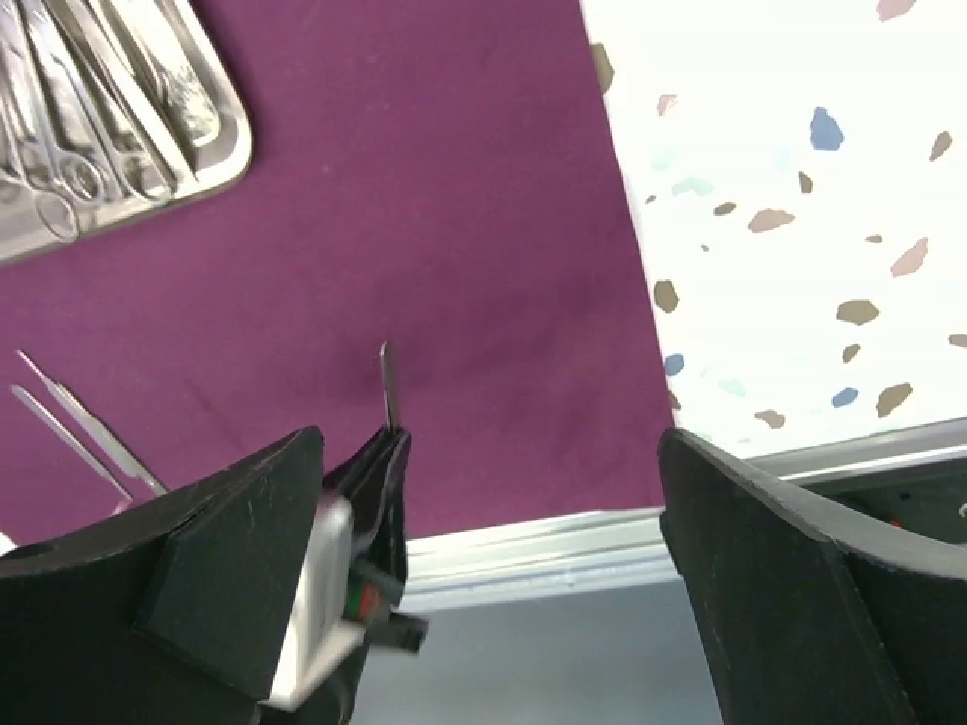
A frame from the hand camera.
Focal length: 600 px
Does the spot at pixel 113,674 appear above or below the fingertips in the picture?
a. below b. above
a. below
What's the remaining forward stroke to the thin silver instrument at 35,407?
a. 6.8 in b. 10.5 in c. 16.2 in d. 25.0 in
a. 6.8 in
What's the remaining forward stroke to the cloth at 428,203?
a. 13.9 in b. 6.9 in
b. 6.9 in
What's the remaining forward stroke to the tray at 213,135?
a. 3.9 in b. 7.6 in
b. 7.6 in
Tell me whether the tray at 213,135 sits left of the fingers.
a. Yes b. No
a. Yes
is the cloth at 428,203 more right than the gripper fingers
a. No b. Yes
a. No
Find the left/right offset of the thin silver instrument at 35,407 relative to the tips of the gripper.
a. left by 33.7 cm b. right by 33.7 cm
a. left by 33.7 cm
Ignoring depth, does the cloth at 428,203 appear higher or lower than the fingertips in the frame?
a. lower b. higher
b. higher
